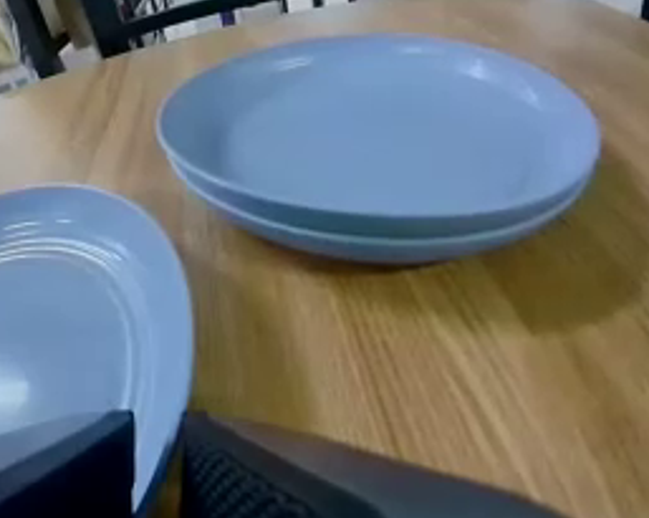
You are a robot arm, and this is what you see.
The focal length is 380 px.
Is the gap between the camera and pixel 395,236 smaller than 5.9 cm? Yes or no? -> No
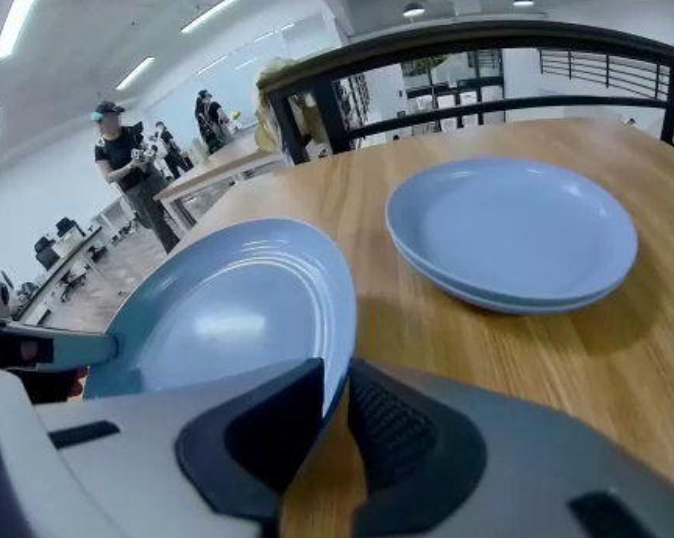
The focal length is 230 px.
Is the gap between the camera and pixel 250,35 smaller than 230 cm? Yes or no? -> No
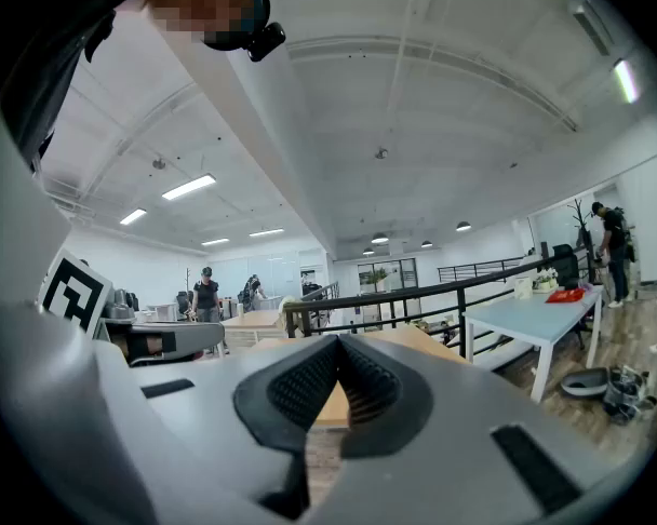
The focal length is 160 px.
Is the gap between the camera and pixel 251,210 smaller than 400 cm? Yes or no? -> No
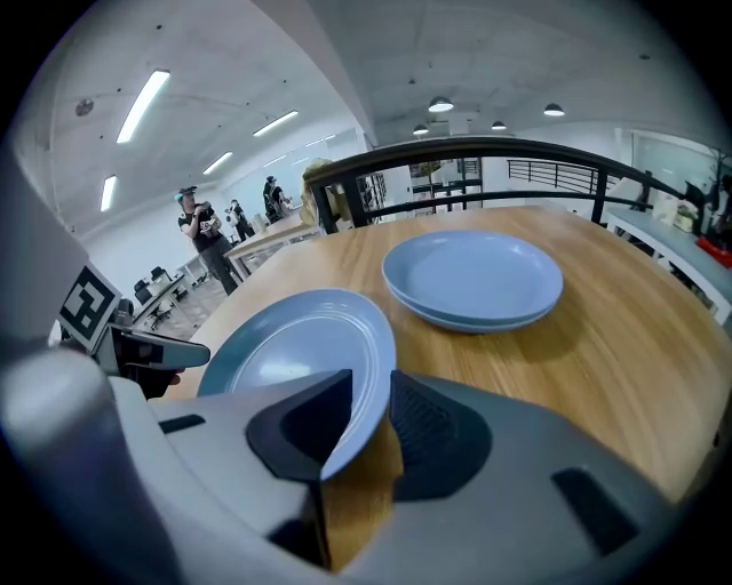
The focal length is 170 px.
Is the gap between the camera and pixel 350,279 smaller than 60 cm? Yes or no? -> Yes
